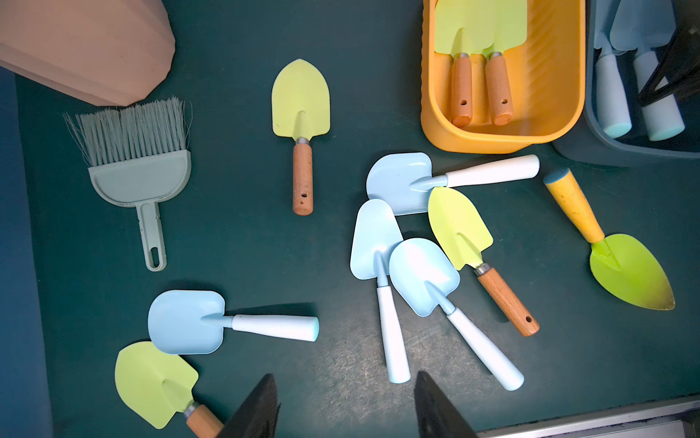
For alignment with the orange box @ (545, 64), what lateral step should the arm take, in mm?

238 mm right, roughly.

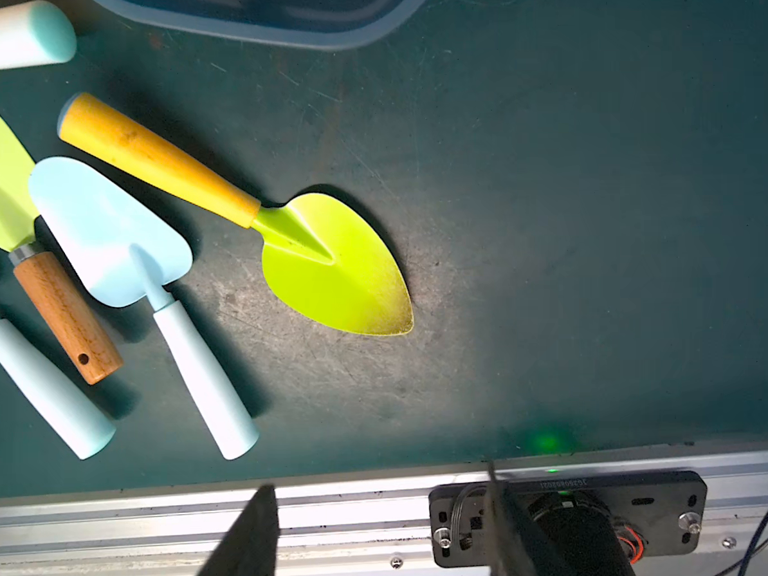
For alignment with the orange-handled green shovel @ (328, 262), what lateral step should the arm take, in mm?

34 mm left, roughly.

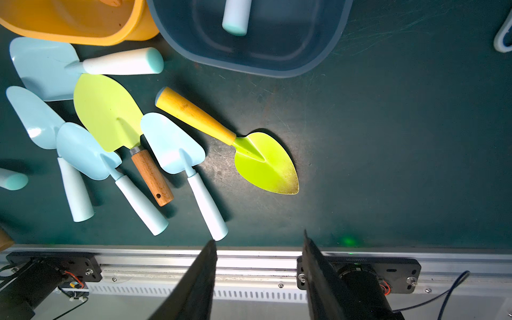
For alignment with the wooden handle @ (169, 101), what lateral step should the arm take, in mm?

105 mm left, roughly.

